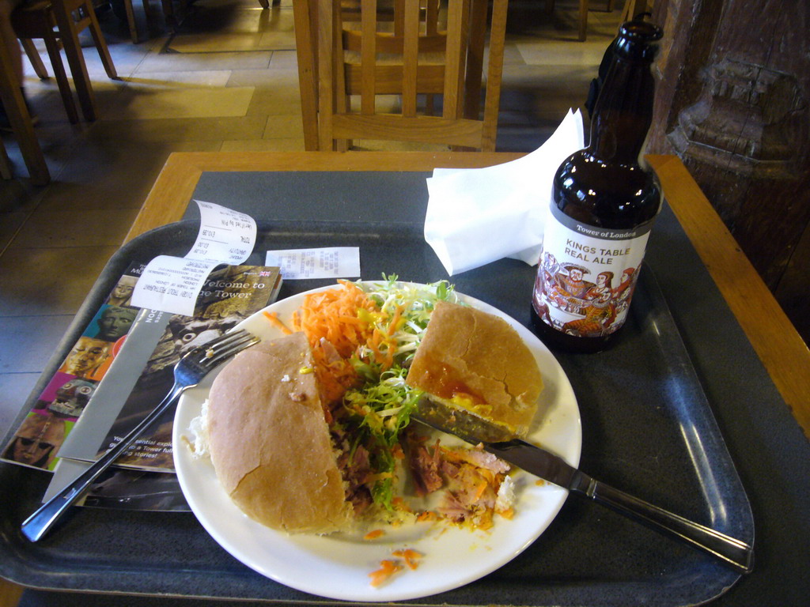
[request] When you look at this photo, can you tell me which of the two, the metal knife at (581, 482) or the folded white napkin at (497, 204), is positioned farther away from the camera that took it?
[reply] the folded white napkin
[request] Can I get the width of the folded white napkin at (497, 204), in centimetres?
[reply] approx. 8.7 cm
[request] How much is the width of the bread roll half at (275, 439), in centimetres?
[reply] approx. 6.0 cm
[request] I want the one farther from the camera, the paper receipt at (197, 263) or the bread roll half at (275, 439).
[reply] the paper receipt
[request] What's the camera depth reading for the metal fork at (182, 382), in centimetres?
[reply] approx. 43.2 cm
